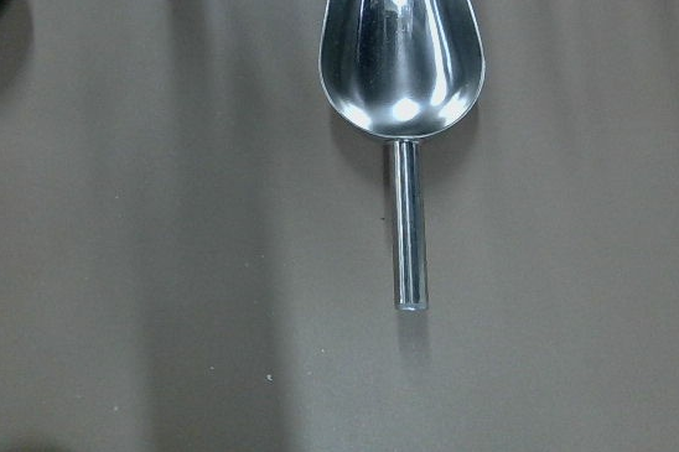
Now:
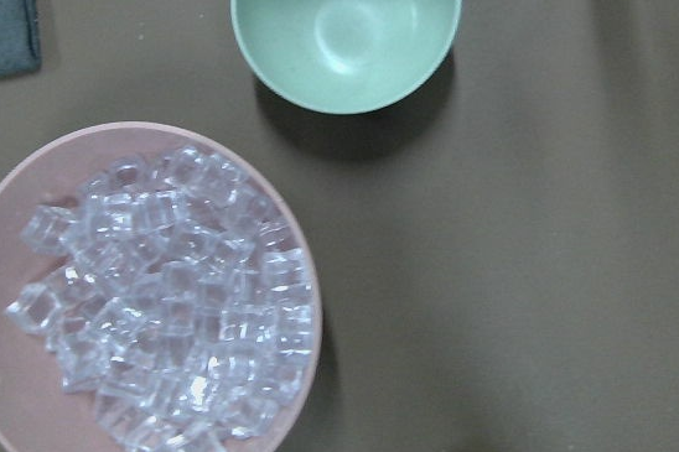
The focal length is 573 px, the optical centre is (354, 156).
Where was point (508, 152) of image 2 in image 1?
[76, 116]
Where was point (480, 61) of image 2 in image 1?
[56, 25]
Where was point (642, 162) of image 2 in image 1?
[202, 128]
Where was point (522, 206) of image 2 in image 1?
[86, 169]
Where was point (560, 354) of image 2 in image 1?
[112, 316]
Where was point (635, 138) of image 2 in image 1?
[197, 104]
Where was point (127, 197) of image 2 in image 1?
out of view
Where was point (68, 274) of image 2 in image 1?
out of view
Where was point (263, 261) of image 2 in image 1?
out of view
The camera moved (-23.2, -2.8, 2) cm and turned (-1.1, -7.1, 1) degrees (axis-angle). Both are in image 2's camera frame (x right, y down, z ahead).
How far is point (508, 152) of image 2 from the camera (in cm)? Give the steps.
Same point in image 1: (76, 116)
Lens distortion: small
With the camera's turn undone = (76, 116) rotated by (1.1, 7.1, -1) degrees = (158, 111)
Shift in x = 158 - 508 = -350 px
Pixels from centre = 158 - 354 = -196 px
Depth = (focal length · move right - pixels from centre · move ahead) / shift = (573 · (-23.2) - (-196) · 2) / (-350) = (-13293.6 - (-392)) / (-350) = -12901.6 / (-350) = 36.9 cm
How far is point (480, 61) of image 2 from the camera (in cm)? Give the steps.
Same point in image 1: (56, 25)
Lens distortion: small
With the camera's turn undone = (56, 25) rotated by (1.1, 7.1, -1) degrees = (138, 25)
Shift in x = 138 - 480 = -342 px
Pixels from centre = 138 - 354 = -216 px
Depth = (focal length · move right - pixels from centre · move ahead) / shift = (573 · (-23.2) - (-216) · 2) / (-342) = (-13293.6 - (-432)) / (-342) = -12861.6 / (-342) = 37.6 cm
